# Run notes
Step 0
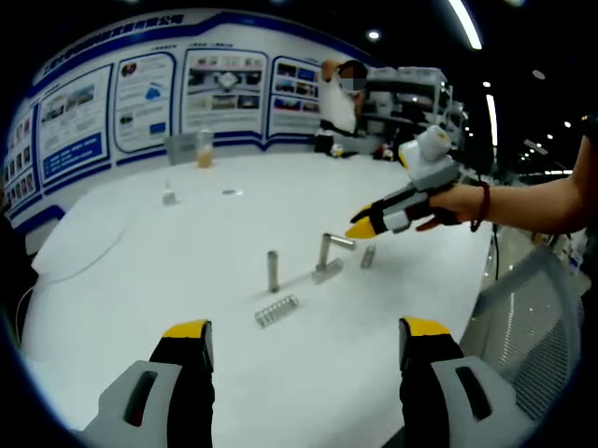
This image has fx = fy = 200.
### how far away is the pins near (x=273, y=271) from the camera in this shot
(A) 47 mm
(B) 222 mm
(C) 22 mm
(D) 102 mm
(B)

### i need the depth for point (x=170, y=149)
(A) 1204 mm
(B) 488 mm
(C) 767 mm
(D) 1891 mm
(A)

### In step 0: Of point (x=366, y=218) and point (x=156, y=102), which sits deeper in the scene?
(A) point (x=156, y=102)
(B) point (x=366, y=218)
(A)

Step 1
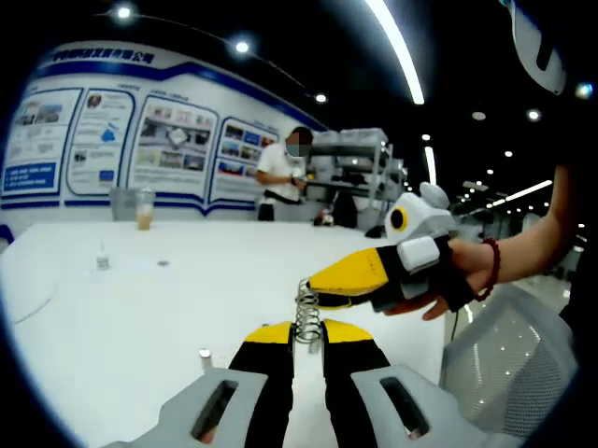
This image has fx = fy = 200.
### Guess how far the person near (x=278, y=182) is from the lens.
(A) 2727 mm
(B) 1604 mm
(B)

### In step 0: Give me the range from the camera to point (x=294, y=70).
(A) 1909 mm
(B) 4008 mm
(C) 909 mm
(A)

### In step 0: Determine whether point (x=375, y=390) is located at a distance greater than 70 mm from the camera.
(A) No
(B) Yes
(B)

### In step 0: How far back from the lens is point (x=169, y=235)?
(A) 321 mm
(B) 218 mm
(A)

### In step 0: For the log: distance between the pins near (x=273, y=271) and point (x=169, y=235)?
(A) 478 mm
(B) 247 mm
(B)

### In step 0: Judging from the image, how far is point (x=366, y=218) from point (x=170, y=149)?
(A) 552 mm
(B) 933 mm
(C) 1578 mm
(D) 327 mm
(C)

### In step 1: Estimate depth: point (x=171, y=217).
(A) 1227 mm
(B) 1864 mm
(B)

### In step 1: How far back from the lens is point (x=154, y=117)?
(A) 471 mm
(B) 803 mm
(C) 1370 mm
(C)

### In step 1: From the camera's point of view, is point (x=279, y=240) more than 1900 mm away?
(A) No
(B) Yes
(A)

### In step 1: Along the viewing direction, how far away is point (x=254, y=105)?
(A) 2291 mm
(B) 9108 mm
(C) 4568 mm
(A)

